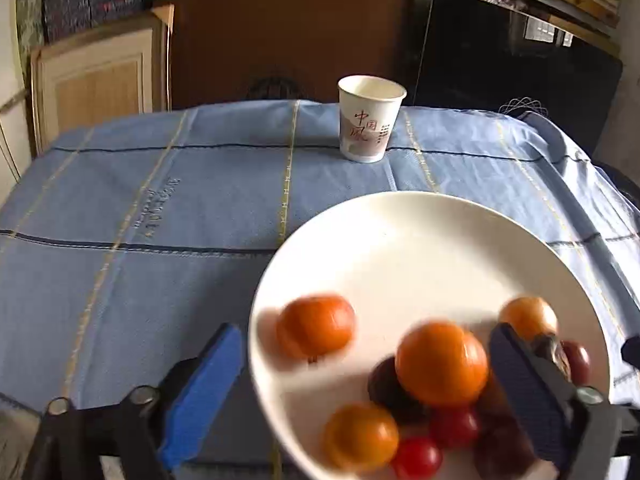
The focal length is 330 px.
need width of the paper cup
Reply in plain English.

About 6.1 cm.

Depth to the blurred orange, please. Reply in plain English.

Roughly 17.4 cm from the viewpoint.

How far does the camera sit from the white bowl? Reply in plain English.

The camera is 27.5 cm from the white bowl.

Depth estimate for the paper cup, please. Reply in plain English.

I'd say 32.7 cm.

